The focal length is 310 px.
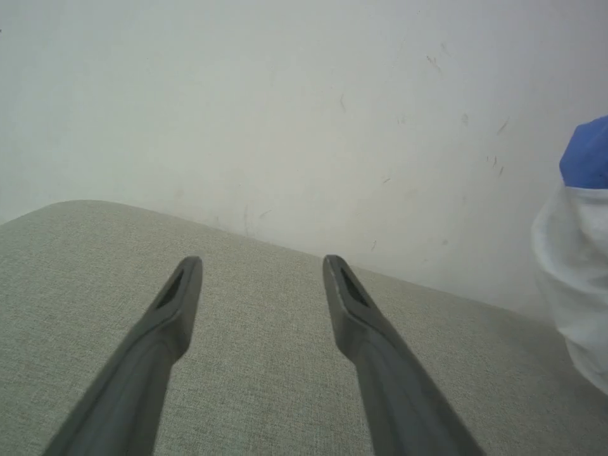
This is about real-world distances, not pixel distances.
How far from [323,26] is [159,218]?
39.1cm

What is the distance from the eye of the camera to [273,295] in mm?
354

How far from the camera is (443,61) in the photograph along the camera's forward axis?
1.627 ft

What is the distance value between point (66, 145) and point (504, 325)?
0.810m

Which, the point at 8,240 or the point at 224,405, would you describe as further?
the point at 8,240

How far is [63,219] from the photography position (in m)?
0.397

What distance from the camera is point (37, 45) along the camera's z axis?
19.51 inches

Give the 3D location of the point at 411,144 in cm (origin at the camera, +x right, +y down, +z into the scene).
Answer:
(18.2, -14.2, 55.0)

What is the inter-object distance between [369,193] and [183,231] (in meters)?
0.335

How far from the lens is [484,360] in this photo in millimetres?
362

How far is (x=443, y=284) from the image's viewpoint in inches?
25.90

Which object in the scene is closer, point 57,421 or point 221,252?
point 57,421

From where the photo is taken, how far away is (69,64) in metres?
0.509

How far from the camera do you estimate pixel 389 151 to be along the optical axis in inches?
21.88

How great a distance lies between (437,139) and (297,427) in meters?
0.488

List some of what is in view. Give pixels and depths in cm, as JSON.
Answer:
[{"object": "plain white wall", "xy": [250, 95], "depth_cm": 52.7}]

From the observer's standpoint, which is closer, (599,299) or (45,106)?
(599,299)

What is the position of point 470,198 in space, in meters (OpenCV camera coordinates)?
(0.295, -0.053, 0.583)
